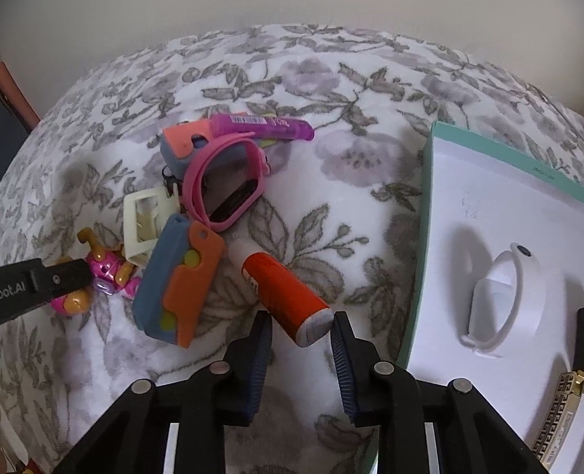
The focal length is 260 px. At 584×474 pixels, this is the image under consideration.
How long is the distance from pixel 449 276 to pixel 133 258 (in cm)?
19.7

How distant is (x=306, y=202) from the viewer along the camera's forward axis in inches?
6.94

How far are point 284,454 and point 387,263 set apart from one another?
12.9 centimetres

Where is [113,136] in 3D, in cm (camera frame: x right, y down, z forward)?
(-22.2, -12.8, 25.6)

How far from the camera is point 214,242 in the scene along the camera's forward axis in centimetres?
15.4

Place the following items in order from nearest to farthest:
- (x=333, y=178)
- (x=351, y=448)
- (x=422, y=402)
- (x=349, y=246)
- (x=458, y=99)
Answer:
(x=422, y=402) → (x=351, y=448) → (x=349, y=246) → (x=333, y=178) → (x=458, y=99)

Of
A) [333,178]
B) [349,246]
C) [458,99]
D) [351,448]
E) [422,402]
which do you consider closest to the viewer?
[422,402]

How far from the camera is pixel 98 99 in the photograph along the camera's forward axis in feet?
1.086

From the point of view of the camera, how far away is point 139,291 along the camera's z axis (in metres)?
0.125

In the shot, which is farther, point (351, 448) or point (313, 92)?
point (313, 92)

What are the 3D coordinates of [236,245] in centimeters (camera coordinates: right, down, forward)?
(-3.5, 0.5, 16.2)

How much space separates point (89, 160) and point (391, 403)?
1.110 ft

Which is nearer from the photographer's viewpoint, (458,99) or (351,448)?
(351,448)

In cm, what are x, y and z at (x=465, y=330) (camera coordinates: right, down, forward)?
(10.2, 5.4, 12.4)

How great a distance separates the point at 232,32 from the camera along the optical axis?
0.347m

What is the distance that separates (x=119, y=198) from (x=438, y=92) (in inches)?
13.20

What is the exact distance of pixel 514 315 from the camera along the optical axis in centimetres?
8.6

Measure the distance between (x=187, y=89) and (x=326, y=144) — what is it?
20.2 centimetres

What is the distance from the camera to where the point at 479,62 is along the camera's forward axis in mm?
253

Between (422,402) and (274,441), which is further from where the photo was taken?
(274,441)

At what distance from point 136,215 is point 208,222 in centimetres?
5.6

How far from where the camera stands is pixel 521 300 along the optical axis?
8.5cm

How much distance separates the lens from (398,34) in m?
0.290
